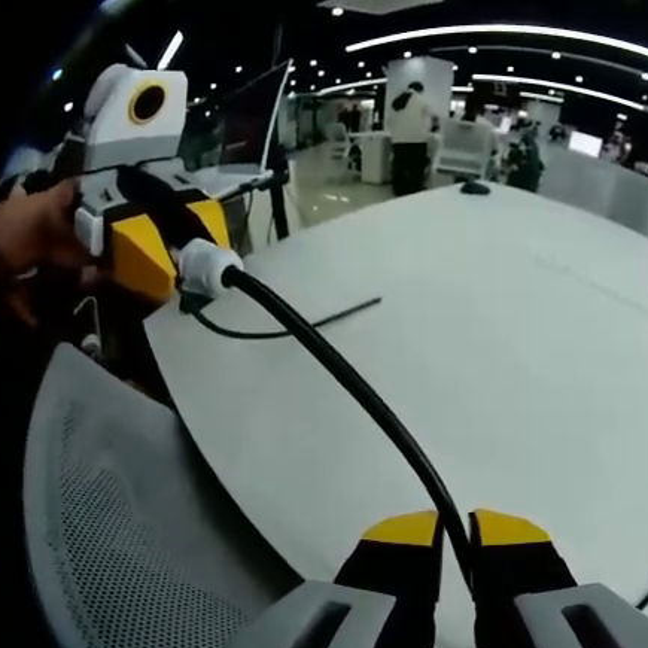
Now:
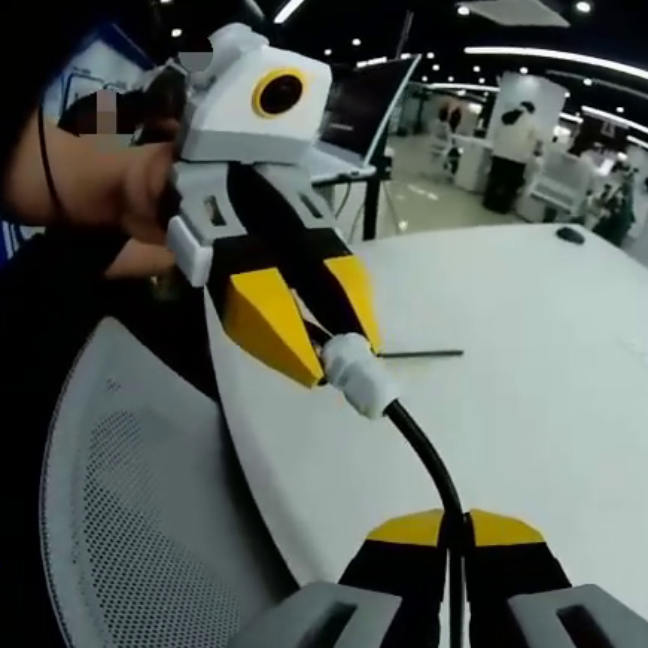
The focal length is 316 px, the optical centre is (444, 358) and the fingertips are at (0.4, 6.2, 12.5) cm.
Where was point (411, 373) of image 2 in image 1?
[335, 330]
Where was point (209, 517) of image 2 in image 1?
[184, 512]
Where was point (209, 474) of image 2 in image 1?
[179, 476]
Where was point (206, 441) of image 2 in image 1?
[169, 446]
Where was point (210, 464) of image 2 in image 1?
[178, 466]
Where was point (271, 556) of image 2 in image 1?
[258, 547]
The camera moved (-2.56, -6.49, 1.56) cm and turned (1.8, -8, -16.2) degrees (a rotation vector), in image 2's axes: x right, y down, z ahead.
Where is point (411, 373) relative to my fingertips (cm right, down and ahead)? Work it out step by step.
Match in image 1: (335, 330)
Lens distortion: small
Without the rotation = (335, 330) rotated by (-1.8, 8, 16.2) degrees = (392, 319)
Disparity in y = 319 − 373 = -54 px
Pixels from centre = 319 − 358 = -39 px
Depth = (focal length × move down − pixels from centre × move ahead) ÷ disparity = (316 × (-6.49) − (-39) × 1.56) ÷ (-54) = (-2050.84 − (-60.84)) ÷ (-54) = -1990 ÷ (-54) = 36.9 cm
Right of the camera = (x − centre x) × depth ÷ focal length = (411 − 444) × 36.9 ÷ 316 = -3.9 cm
Down from the camera = (y − centre y) × depth ÷ focal length = (373 − 358) × 36.9 ÷ 316 = 1.8 cm
From the fingertips = (right, down, depth) − fingertips = (-3.9, 1.8, 36.9) − (0.4, 6.2, 12.5) = (-4.3, -4.4, 24.4) cm
Between the fingers? no
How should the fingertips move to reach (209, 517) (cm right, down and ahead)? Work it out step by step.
Match in image 1: (184, 512)
Lens distortion: too large to triangulate
Estimated depth ≈ 17.8 cm
Right of the camera ≈ -19.0 cm
Down from the camera ≈ 12.9 cm
From the fingertips = (right, down, depth) − fingertips = (-19.0, 12.9, 17.8) − (0.4, 6.2, 12.5) = (-19.4, 6.7, 5.3) cm
Between the fingers? no
